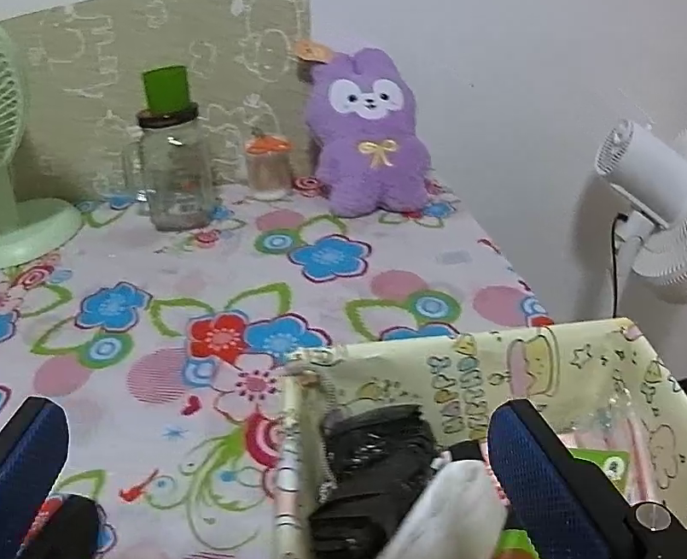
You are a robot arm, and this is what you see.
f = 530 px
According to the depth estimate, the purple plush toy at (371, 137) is 59.1 cm from the camera.
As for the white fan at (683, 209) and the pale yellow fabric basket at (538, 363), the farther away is the white fan.
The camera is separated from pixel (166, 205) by 57.4 cm.
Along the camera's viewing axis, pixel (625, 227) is 68.8 cm out.
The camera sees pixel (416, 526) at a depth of 17.7 cm.
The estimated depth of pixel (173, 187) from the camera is 56.3 cm.
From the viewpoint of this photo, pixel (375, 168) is 58.9 cm away.
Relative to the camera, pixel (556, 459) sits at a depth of 9.1 cm.
